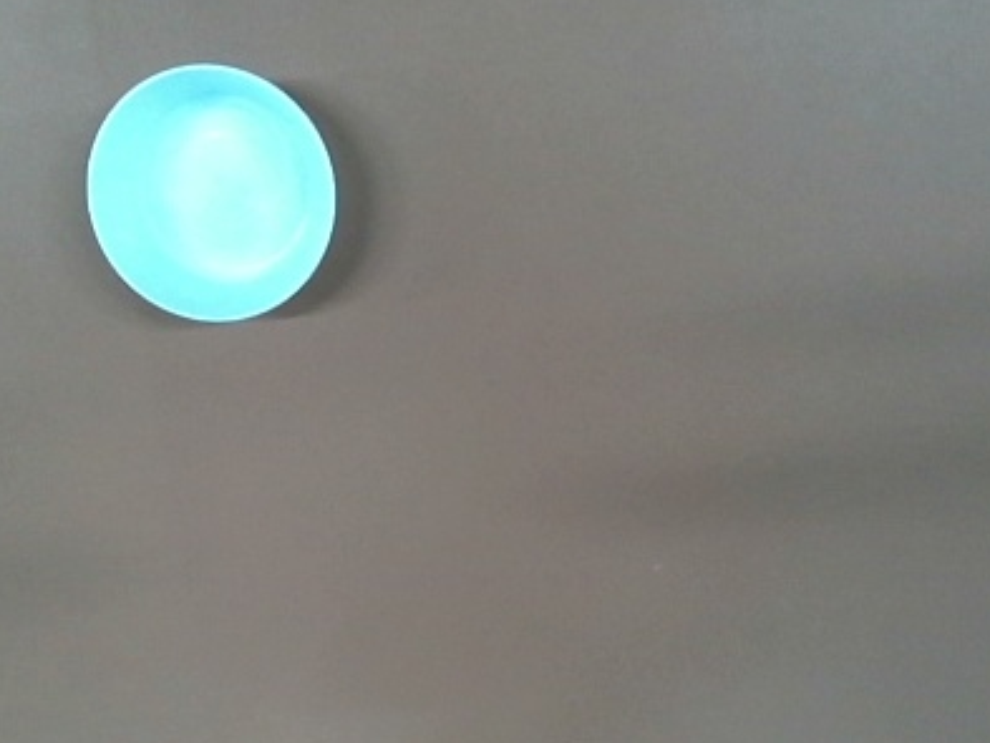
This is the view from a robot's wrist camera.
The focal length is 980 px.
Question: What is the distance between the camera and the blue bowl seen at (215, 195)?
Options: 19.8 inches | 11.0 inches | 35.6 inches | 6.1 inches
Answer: 19.8 inches

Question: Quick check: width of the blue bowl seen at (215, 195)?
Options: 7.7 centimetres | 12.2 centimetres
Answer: 12.2 centimetres

